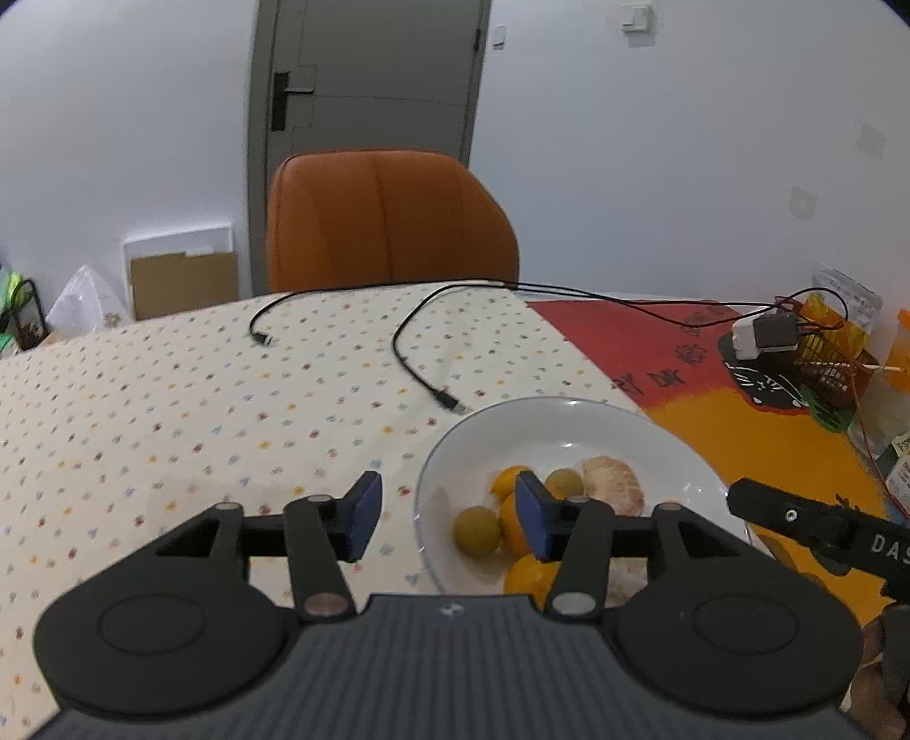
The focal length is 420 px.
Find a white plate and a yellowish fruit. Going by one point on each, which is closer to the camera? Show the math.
White plate: pixel (545, 435), depth: about 28.9 cm
Yellowish fruit: pixel (475, 530), depth: about 21.1 cm
Comparison: 21.1 < 28.9
Closer to the camera: yellowish fruit
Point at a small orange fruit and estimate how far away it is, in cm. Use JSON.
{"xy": [532, 576], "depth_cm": 18.2}
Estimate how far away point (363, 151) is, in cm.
62.6
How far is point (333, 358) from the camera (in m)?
0.38
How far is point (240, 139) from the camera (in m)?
1.21
